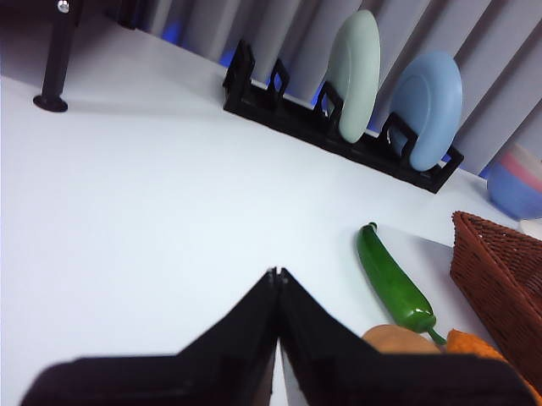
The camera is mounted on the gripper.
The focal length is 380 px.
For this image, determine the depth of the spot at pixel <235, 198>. 38.2 cm
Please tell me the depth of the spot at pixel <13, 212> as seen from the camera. 24.9 cm
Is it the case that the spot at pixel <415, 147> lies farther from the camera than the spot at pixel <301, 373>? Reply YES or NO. YES
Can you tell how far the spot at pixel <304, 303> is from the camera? 10.2 cm
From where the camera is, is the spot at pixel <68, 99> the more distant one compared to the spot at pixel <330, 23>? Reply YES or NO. NO
